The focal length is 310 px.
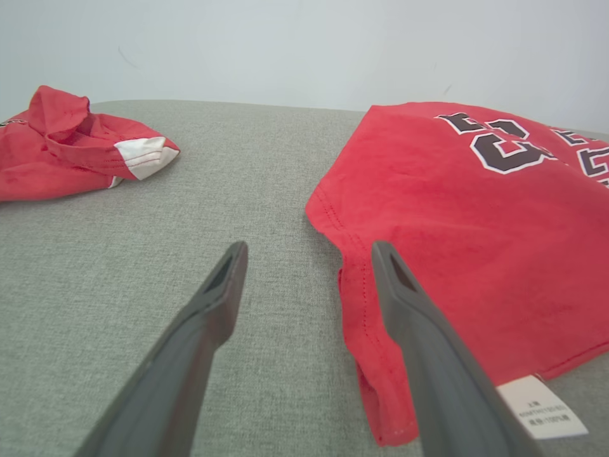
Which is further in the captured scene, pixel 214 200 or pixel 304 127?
pixel 304 127

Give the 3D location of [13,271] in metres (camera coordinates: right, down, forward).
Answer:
(-0.179, 0.026, 0.183)

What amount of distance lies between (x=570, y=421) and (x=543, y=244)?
4.15 inches

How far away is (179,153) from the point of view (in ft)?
0.935

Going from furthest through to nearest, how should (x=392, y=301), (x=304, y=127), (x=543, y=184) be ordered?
(x=304, y=127), (x=543, y=184), (x=392, y=301)

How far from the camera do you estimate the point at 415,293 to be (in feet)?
0.274

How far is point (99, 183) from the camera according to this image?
23.4 cm

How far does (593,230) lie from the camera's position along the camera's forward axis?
0.651ft

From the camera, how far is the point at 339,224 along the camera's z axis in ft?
0.645

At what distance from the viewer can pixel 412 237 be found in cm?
18.2

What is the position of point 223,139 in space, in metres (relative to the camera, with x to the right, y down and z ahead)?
(-0.080, -0.087, 0.310)

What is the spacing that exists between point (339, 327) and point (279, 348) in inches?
1.31

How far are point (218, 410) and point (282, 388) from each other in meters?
0.030

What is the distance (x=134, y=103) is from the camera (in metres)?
0.416

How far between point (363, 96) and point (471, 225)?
457 mm

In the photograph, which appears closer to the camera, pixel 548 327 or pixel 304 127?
pixel 548 327

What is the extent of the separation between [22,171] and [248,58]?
1.442 ft

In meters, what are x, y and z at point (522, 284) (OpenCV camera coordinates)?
(0.127, 0.033, 0.175)

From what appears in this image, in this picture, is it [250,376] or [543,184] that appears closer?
[250,376]

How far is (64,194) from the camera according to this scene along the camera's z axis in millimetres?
225

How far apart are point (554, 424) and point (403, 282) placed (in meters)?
0.113

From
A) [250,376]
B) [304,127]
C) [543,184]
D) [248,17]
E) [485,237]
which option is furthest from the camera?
[248,17]

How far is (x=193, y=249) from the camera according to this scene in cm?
19.6
